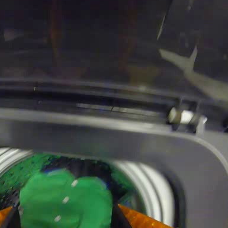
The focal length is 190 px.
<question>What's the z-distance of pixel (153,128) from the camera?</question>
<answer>About 21.2 cm from the camera.</answer>
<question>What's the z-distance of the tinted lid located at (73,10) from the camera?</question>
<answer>About 13.5 cm from the camera.</answer>
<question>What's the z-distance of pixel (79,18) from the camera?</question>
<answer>About 14.2 cm from the camera.</answer>
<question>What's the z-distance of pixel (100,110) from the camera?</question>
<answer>About 21.5 cm from the camera.</answer>
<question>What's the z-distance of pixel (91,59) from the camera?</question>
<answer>About 17.4 cm from the camera.</answer>
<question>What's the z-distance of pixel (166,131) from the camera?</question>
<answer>About 21.2 cm from the camera.</answer>
